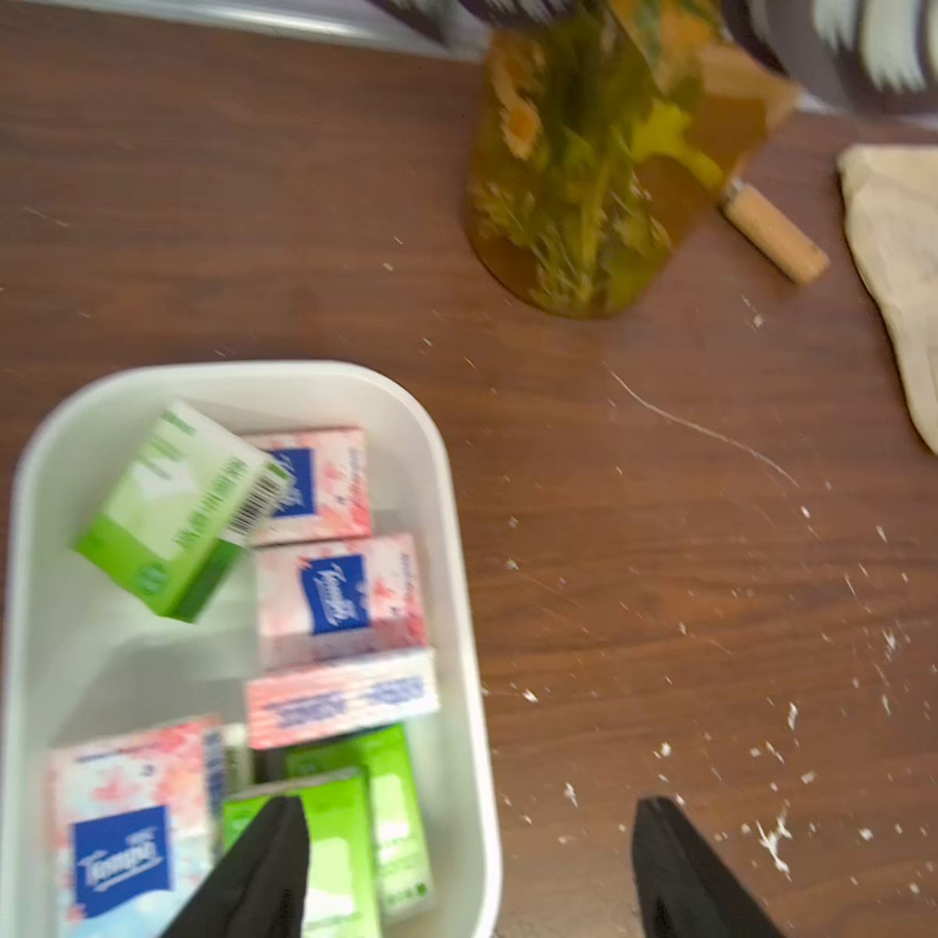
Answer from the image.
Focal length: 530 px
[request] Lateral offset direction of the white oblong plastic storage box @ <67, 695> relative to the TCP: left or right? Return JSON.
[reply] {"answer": "left"}
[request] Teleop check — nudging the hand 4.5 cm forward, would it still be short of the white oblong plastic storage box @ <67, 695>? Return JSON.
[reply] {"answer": true}
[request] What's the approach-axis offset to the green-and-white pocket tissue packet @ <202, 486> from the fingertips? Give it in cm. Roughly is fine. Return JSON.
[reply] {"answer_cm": 13}
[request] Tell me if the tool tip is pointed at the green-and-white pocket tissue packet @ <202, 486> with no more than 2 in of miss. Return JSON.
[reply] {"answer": false}
